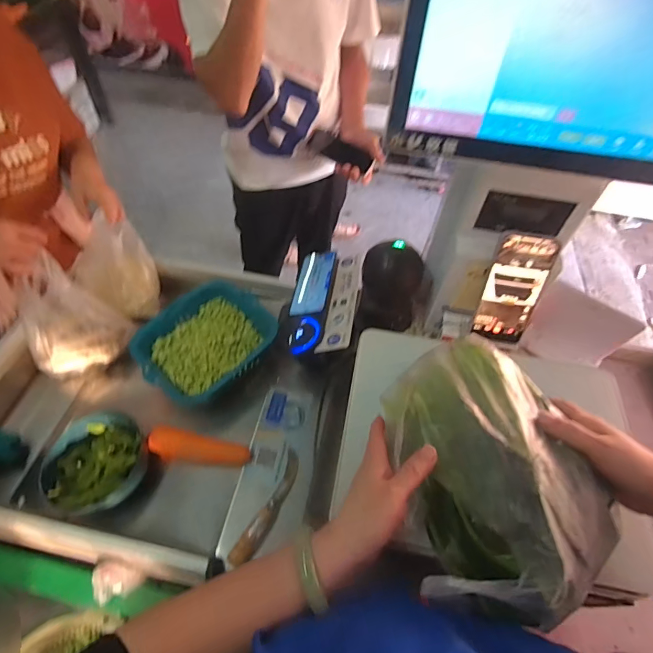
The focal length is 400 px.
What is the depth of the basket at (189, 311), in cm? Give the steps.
Endpoints: (153, 386), (254, 295)
Actual size ≈ 25.6 cm
Size in the image = √((254 - 153)² + (386 - 295)²) = 136 px
Depth = focal length · actual size / size in the image = 400 · 25.6 / 136 = 75.3 cm
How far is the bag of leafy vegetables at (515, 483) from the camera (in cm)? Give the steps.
Endpoints: (489, 341), (489, 617)
Actual size ≈ 26.7 cm
Size in the image = 617 - 341 = 276 px
Depth = focal length · actual size / size in the image = 400 · 26.7 / 276 = 38.7 cm
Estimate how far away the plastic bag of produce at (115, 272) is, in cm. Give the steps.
Endpoints: (79, 253), (159, 308)
Actual size ≈ 19.0 cm
Size in the image = √((159 - 79)² + (308 - 253)²) = 97 px
Depth = focal length · actual size / size in the image = 400 · 19.0 / 97 = 78.4 cm
